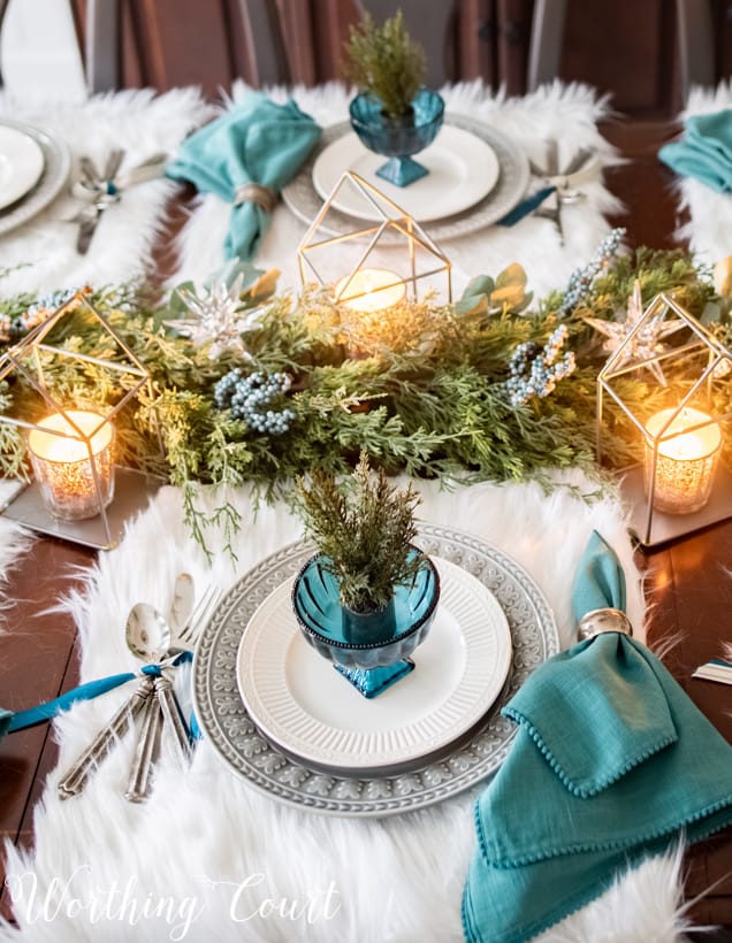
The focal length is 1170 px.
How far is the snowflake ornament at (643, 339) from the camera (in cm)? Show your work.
Edges: (636, 279), (664, 386)
True span ≈ 10.4 cm
Span in pixels = √((664 − 636)² + (386 − 279)²) = 111 px
Distance = focal length × true span / span in pixels = 1170 × 10.4 / 111 = 109.6 cm
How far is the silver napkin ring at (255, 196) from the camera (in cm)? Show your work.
Edges: (236, 193), (277, 202)
True span ≈ 5.2 cm
Span in pixels = √((277 − 236)² + (202 − 193)²) = 42 px
Distance = focal length × true span / span in pixels = 1170 × 5.2 / 42 = 144.9 cm
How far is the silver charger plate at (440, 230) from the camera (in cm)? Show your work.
Edges: (281, 195), (530, 174)
True span ≈ 31.2 cm
Span in pixels = √((530 − 281)² + (195 − 174)²) = 250 px
Distance = focal length × true span / span in pixels = 1170 × 31.2 / 250 = 146.0 cm
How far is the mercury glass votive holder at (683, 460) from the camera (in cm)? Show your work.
Edges: (684, 407), (684, 515)
True span ≈ 9.5 cm
Span in pixels = 515 − 407 = 108 px
Distance = focal length × true span / span in pixels = 1170 × 9.5 / 108 = 102.9 cm
